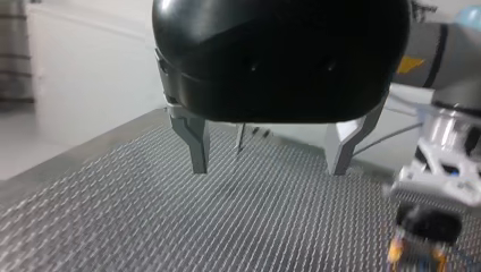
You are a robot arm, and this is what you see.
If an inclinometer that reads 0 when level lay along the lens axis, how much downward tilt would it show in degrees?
24
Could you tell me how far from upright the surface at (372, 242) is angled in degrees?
90
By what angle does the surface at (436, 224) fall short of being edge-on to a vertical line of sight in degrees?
7
